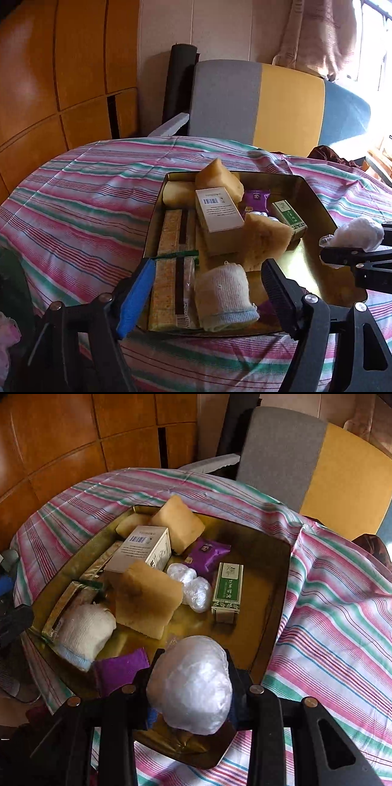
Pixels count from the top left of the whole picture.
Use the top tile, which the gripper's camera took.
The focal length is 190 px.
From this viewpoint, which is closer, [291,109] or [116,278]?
[116,278]

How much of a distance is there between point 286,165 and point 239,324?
0.416 m

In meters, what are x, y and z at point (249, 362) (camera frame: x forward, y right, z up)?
(0.132, 0.056, -0.178)

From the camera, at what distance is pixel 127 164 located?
0.485m

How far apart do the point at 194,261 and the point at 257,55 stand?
128.4 cm

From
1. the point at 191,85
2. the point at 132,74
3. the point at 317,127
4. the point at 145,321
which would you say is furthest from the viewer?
the point at 132,74

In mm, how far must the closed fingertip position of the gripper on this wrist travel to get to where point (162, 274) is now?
101

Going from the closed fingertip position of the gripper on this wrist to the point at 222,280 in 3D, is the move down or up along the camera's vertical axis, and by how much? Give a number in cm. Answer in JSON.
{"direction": "down", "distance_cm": 4.1}

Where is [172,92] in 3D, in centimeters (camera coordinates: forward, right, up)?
(102.1, -15.4, 64.2)

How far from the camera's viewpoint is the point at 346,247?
135mm

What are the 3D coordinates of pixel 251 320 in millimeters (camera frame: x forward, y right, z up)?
(146, 53, -121)

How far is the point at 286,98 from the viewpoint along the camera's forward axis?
814mm

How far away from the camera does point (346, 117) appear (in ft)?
2.429

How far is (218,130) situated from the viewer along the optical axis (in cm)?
100.0

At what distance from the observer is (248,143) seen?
3.214ft

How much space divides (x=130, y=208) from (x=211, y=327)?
263mm

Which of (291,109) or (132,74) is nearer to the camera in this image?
(291,109)

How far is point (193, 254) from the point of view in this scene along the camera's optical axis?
0.760 ft

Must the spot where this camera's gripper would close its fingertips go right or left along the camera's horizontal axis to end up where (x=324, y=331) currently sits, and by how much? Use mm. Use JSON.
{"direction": "right", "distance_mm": 41}

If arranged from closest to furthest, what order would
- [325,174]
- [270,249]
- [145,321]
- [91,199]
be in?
[145,321], [270,249], [91,199], [325,174]

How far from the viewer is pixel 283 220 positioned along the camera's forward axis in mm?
274

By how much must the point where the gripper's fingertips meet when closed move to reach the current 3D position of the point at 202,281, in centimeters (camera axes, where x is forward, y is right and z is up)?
(5.8, -0.2, -4.6)

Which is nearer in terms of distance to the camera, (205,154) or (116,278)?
(116,278)

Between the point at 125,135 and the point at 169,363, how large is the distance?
4.212ft

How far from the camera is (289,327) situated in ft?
0.195

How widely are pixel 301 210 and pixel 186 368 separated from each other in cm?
33.4

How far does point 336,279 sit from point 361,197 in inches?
14.14
